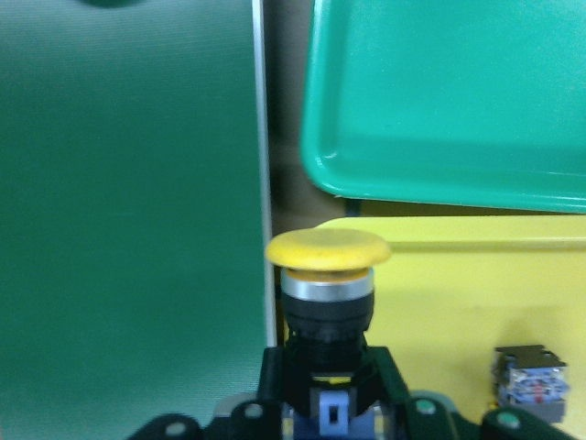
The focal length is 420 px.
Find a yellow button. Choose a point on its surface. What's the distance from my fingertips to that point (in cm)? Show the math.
Where the fingertips would meet: at (327, 376), depth ~ 16.0 cm
Yellow button: at (304, 249), depth ~ 12.5 cm
Forward = object depth - fingertip depth = 12.5 - 16.0 = -3.5 cm
Right of the fingertips ~ -0.9 cm
Down from the fingertips ~ -5.0 cm
Distance = sqrt(forward**2 + right**2 + down**2) = sqrt((-3.5)**2 + (-0.9)**2 + (-5.0)**2) = 6.2 cm
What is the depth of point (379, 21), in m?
0.25
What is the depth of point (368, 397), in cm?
12.4
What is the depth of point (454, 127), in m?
0.26
